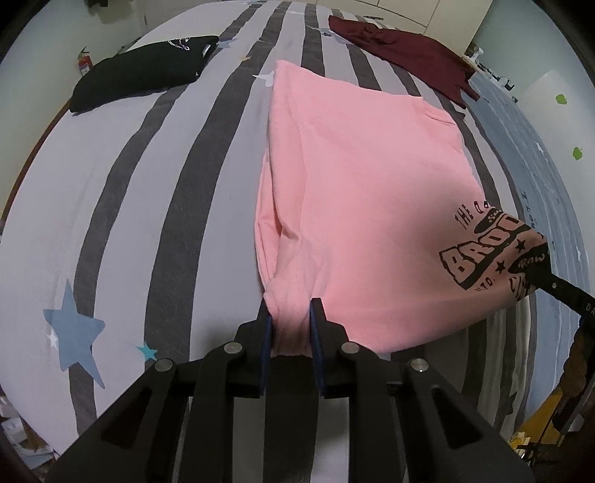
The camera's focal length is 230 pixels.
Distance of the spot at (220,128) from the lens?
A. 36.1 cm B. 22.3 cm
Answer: B
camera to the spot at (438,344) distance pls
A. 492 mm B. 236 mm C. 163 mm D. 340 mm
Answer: C
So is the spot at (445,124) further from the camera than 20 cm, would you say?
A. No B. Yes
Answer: B
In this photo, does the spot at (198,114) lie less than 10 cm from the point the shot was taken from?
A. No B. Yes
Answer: A
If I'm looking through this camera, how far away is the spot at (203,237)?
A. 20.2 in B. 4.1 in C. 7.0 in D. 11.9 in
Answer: C
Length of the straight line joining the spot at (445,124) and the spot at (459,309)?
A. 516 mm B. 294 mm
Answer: B
